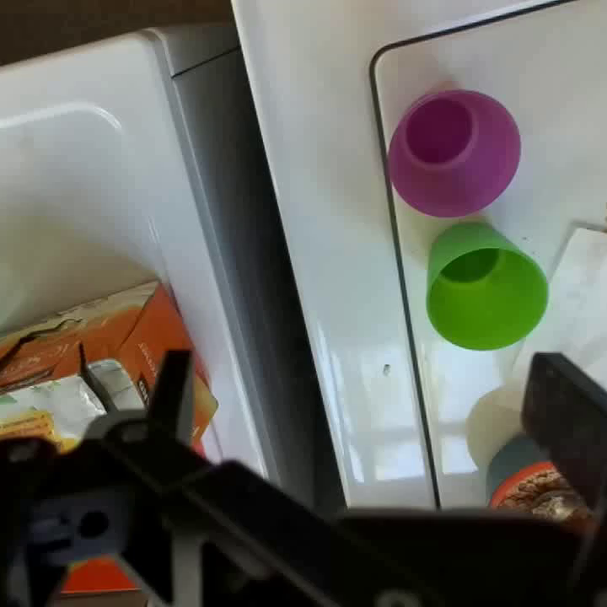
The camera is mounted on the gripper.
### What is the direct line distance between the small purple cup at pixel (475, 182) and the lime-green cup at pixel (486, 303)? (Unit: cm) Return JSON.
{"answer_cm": 9.4}

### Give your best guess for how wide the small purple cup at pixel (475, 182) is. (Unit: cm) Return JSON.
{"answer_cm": 8.7}

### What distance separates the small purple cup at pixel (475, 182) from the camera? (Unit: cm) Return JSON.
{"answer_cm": 41.0}

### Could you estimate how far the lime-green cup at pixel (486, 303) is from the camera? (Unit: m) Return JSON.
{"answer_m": 0.452}

